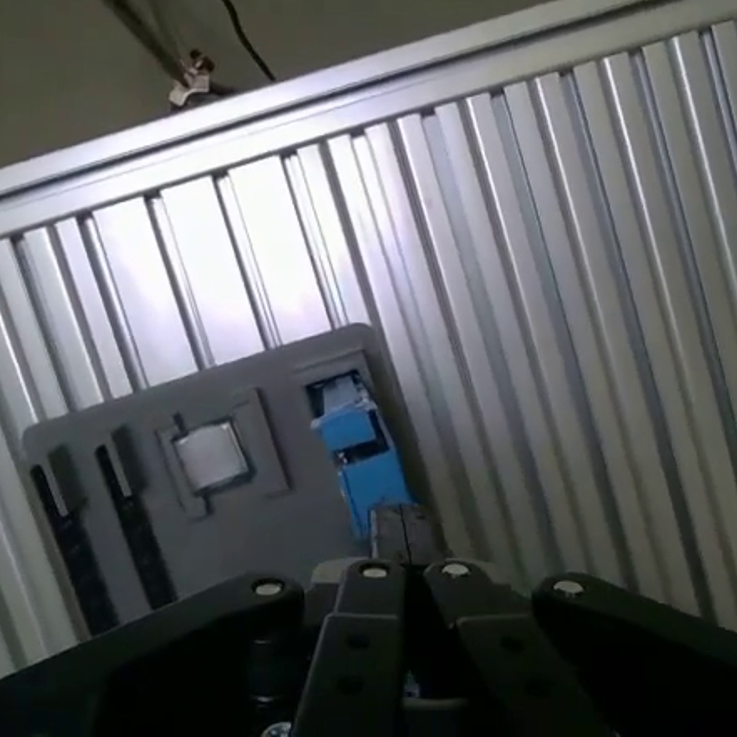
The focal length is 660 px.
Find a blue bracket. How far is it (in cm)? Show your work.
Position in the image: (353, 428)
Endpoints: (336, 464), (394, 441)
Apparent size = sqrt((394 - 336)^2 + (464 - 441)^2) = 62 px
Physical size: about 2.1 cm
Depth = focal length * physical size / apparent size = 660 * 2.1 / 62 = 22.4 cm
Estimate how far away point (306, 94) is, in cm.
36.0
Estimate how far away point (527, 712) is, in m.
0.072
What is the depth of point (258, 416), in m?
0.357
